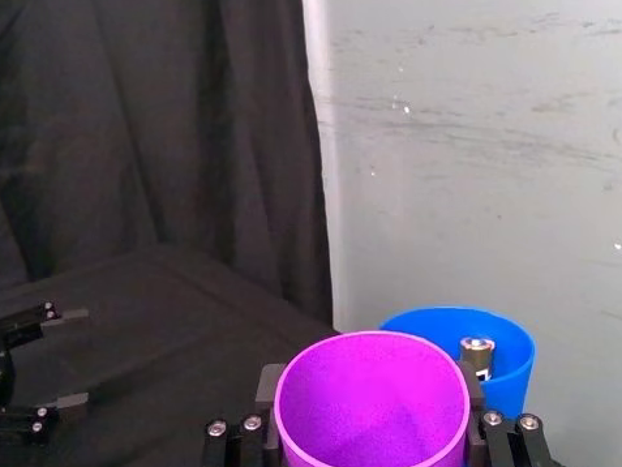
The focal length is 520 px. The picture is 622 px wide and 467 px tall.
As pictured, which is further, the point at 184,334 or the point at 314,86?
the point at 314,86

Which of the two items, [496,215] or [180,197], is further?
[180,197]

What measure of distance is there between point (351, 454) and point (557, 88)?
0.54 meters

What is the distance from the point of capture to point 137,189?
0.82 meters

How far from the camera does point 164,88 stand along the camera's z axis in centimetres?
79.1

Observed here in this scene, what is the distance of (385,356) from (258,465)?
5.1 cm

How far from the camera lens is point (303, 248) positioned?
37.51 inches

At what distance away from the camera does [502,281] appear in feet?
2.37

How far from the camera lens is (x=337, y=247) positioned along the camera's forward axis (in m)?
1.01

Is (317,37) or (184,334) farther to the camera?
(317,37)

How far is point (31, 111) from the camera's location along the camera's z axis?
0.71m

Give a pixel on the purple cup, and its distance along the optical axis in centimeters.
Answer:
(373, 407), 16.7 centimeters

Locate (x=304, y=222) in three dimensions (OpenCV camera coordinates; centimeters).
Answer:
(-1.1, -2.0, 93.6)

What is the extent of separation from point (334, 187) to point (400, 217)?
164mm

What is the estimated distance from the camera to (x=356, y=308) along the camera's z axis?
1.03 m

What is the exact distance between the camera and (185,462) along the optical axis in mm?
409

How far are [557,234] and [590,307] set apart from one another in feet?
0.32

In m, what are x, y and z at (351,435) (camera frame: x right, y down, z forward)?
(0.013, 0.065, 0.168)
